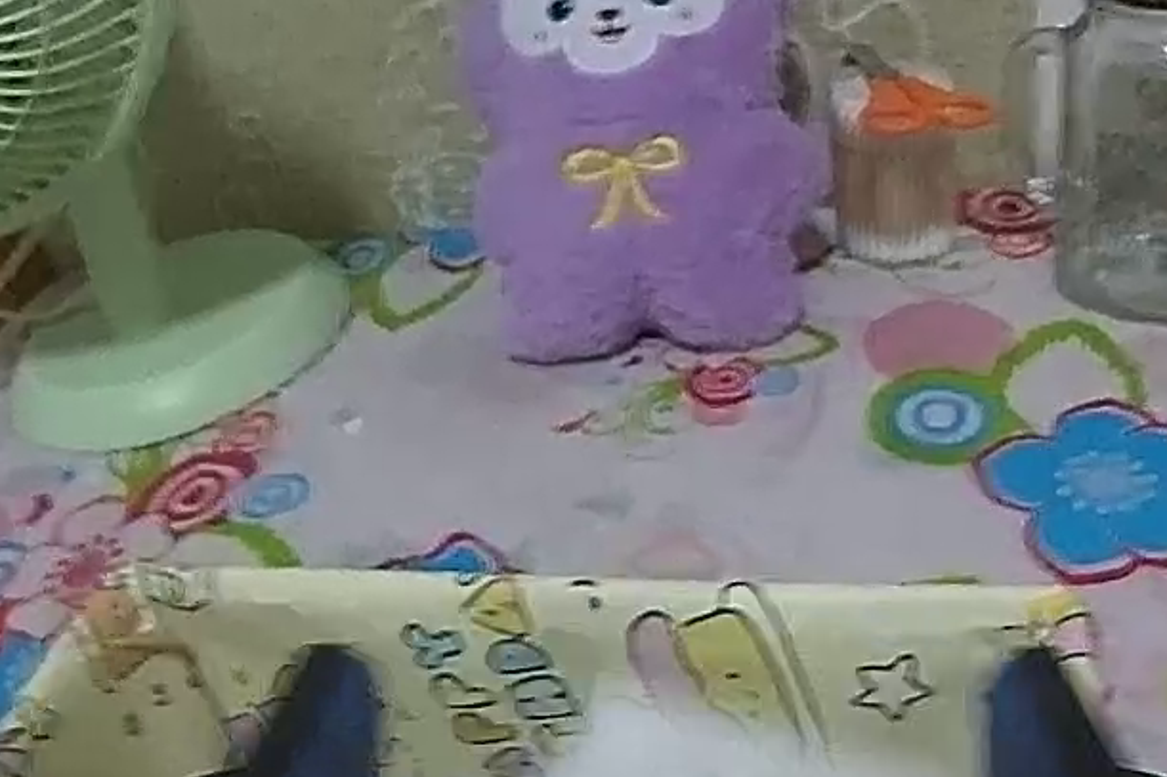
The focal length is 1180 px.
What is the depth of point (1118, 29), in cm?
39.1
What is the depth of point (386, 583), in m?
0.215
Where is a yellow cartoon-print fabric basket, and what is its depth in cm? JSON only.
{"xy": [151, 684], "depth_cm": 22.4}
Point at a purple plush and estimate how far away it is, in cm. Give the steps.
Pixel: (650, 186)
Opposite edges: (476, 107), (778, 82)
Apparent size = sqrt((778 - 476)^2 + (107 - 82)^2) = 303 px
Actual size ≈ 12.1 cm
Distance = focal length * actual size / apparent size = 1180 * 12.1 / 303 = 47.1 cm
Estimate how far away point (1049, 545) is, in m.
0.341
